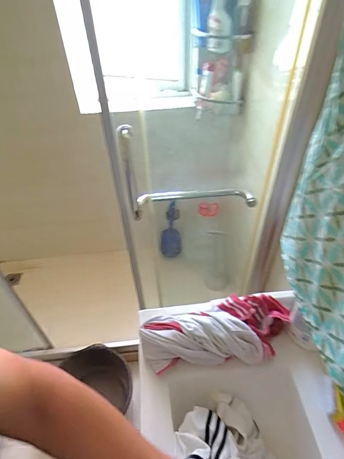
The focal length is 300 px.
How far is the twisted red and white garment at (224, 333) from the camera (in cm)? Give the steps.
Endpoints: (139, 335), (289, 321)
Physical span ≈ 35.9 cm
Span in the image = √((289 − 139)² + (335 − 321)²) = 151 px
Depth = focal length × physical span / span in the image = 300 × 35.9 / 151 = 71.3 cm
